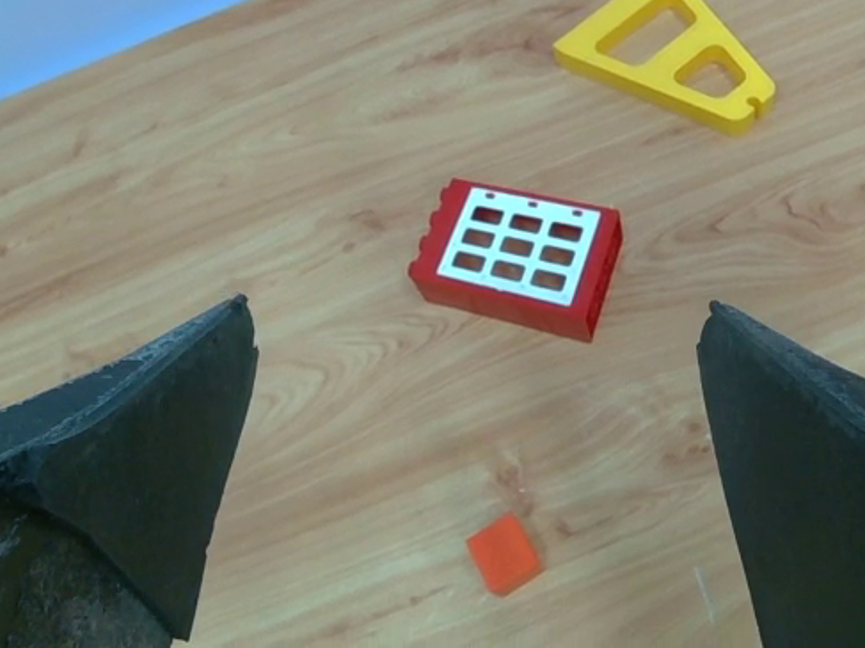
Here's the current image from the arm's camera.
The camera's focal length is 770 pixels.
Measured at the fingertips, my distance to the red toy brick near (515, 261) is 24.5 cm.
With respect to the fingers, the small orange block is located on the right.
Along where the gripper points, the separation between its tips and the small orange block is 1.9 cm.
